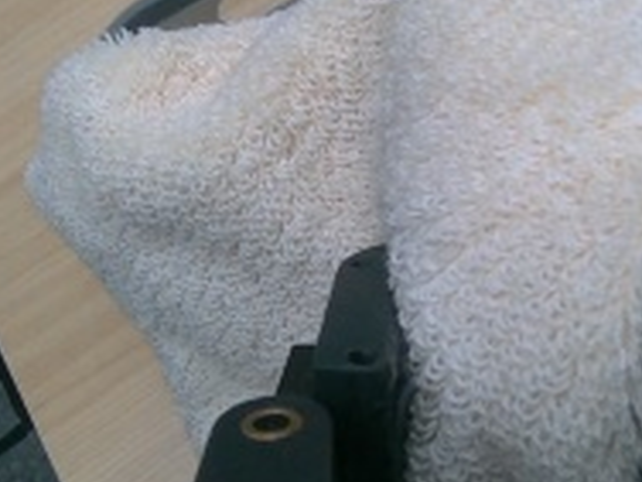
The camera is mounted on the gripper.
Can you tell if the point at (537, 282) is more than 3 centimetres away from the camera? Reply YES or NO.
YES
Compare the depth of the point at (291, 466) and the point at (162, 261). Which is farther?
the point at (162, 261)
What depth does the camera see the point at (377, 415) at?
about 7.7 centimetres
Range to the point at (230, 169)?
about 13.7 centimetres
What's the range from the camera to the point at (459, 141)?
about 9.2 centimetres
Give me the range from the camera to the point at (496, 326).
about 8.0 centimetres
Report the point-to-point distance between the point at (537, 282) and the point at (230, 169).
about 7.1 centimetres
